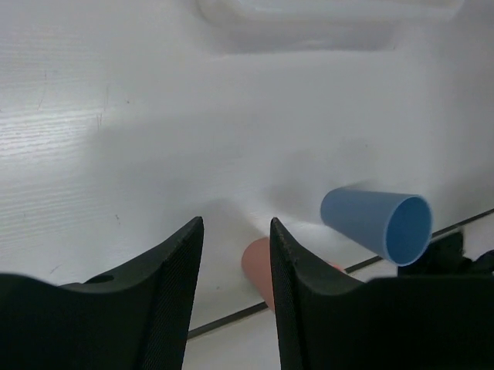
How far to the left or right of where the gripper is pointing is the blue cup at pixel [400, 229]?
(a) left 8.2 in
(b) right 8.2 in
(b) right 8.2 in
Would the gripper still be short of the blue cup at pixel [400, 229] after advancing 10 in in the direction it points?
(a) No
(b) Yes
(a) No
